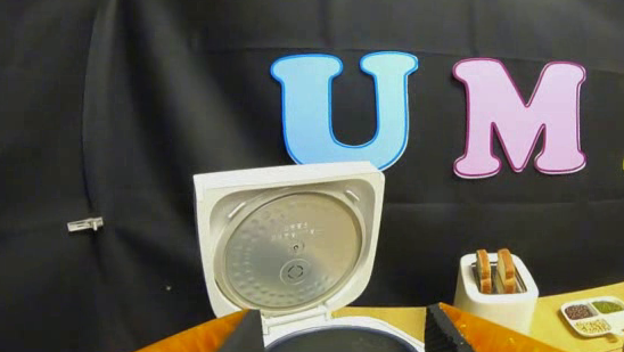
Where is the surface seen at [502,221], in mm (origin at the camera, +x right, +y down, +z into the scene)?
(446, 131, 770)

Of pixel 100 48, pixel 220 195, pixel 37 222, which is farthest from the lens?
pixel 100 48

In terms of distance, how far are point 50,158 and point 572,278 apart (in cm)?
135.3

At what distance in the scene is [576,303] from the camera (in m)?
0.609

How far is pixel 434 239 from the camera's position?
798 millimetres

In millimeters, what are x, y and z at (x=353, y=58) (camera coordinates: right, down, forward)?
(92, -298, 772)

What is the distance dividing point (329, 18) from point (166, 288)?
34.77 inches

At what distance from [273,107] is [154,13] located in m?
0.449

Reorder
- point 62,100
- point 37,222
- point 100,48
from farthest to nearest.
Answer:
point 100,48 → point 62,100 → point 37,222

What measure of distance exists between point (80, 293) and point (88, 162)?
0.385 meters

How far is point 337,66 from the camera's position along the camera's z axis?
0.779 m

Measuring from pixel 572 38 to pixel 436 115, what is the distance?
0.445 meters

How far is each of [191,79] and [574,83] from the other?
0.945 m

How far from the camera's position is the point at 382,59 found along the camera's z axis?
0.764 meters

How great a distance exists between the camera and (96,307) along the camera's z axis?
792mm

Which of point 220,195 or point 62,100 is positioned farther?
point 62,100

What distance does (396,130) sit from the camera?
30.76 inches

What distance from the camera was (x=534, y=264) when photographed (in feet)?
2.517

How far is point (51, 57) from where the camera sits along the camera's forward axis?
26.49 inches

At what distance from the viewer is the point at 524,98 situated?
2.381 ft

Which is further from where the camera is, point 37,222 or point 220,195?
point 37,222

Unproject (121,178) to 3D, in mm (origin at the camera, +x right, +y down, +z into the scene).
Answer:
(-499, 16, 861)

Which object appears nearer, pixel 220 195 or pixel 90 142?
pixel 220 195
